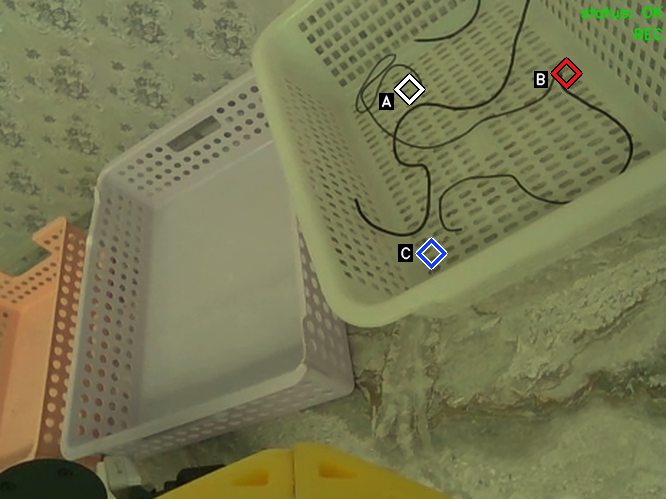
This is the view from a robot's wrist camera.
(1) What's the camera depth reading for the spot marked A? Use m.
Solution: 0.539 m
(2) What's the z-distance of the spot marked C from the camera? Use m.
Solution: 0.445 m
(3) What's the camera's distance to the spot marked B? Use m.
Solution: 0.458 m
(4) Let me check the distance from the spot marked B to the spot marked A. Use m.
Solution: 0.138 m
